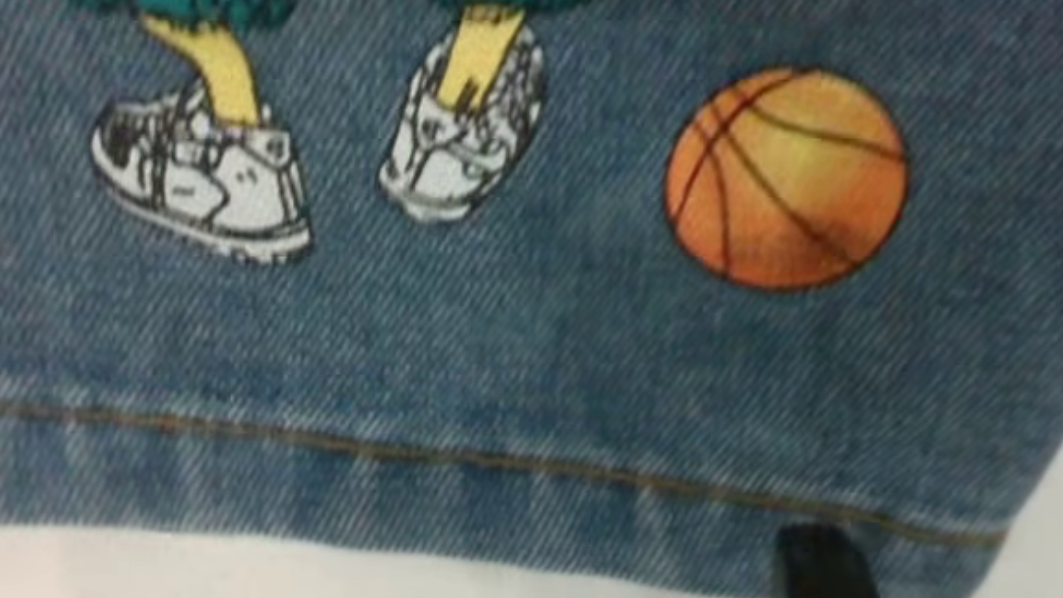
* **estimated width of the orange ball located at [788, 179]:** 0.029 m
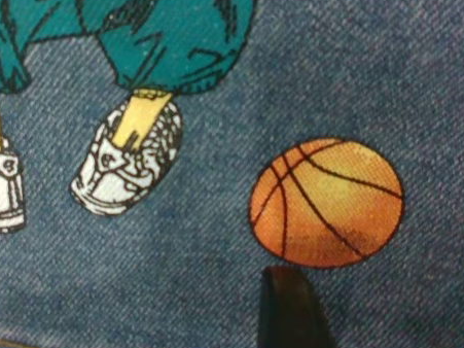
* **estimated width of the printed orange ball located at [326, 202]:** 0.028 m
